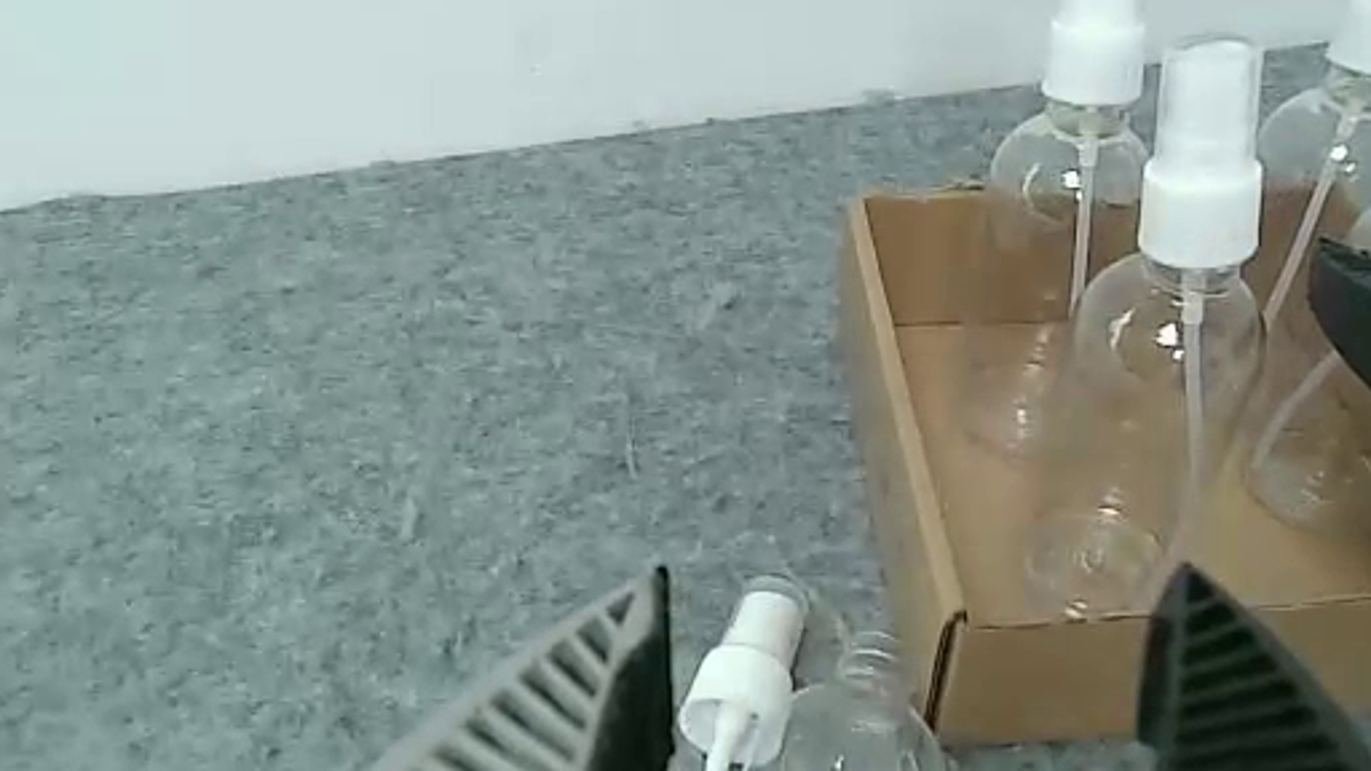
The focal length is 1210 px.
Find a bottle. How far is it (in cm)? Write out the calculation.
Location: (1163, 362)
Edges: (1080, 307), (1261, 359)
Size in pixels = sqrt((1261 - 1080)^2 + (359 - 307)^2) = 188 px
Physical size ≈ 4.1 cm
Depth = focal length * physical size / size in pixels = 1210 * 4.1 / 188 = 26.4 cm
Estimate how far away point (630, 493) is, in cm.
34.2
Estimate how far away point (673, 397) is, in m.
0.371
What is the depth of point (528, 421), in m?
0.363
